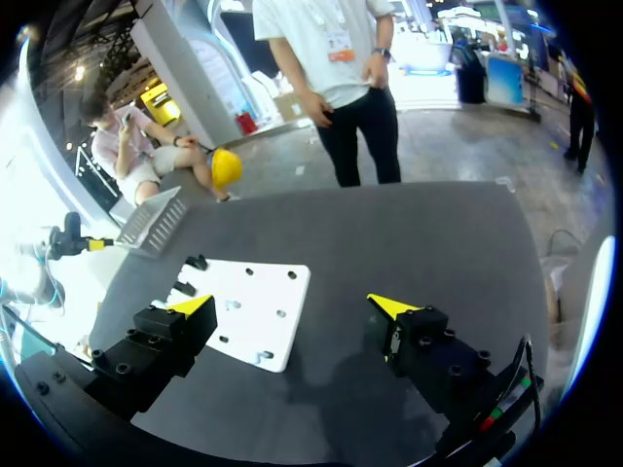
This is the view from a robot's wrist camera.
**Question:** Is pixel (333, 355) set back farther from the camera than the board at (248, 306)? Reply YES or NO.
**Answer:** NO.

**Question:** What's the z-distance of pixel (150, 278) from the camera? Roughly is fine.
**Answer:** 45 centimeters.

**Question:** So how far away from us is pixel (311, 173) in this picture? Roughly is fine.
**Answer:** 185 centimeters.

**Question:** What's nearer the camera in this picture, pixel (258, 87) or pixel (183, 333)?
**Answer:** Pixel (183, 333).

